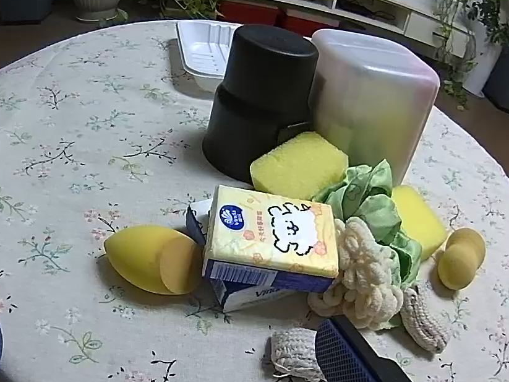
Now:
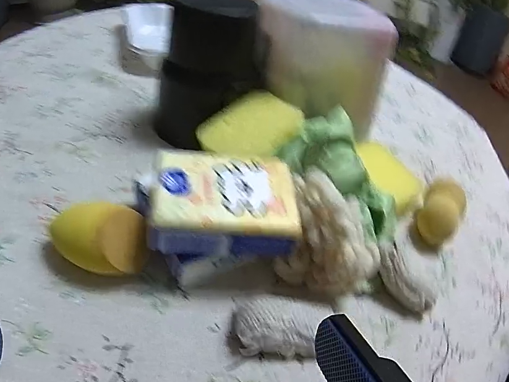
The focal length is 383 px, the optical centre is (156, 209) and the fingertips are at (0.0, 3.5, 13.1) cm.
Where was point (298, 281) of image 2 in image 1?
[328, 315]
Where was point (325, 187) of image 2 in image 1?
[363, 234]
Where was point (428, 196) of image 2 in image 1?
[451, 242]
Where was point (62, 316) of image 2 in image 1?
[114, 328]
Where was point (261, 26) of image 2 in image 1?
[317, 69]
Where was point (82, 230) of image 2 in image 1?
[141, 252]
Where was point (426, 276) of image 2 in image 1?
[441, 319]
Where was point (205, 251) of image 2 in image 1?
[251, 282]
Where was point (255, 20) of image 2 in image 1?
[313, 63]
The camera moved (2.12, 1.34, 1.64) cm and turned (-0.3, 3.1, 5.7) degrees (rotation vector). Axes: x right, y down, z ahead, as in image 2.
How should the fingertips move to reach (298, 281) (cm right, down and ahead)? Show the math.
Match in image 1: (328, 315)
Lens distortion: too large to triangulate
Depth by eye ≈ 20.7 cm
Right of the camera ≈ 8.2 cm
Down from the camera ≈ 4.2 cm
From the fingertips = (right, down, depth) - fingertips = (8.2, 4.2, 20.7) - (0.0, 3.5, 13.1) = (8.2, 0.7, 7.6) cm
Would the fingertips close on that exact spot? no
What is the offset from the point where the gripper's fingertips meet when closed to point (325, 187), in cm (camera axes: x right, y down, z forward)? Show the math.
Match in image 1: (363, 234)
Lens distortion: too large to triangulate
Depth by eye ≈ 18.6 cm
Right of the camera ≈ 8.9 cm
Down from the camera ≈ -1.1 cm
From the fingertips = (right, down, depth) - fingertips = (8.9, -1.1, 18.6) - (0.0, 3.5, 13.1) = (8.9, -4.6, 5.5) cm
Would the fingertips close on that exact spot? no
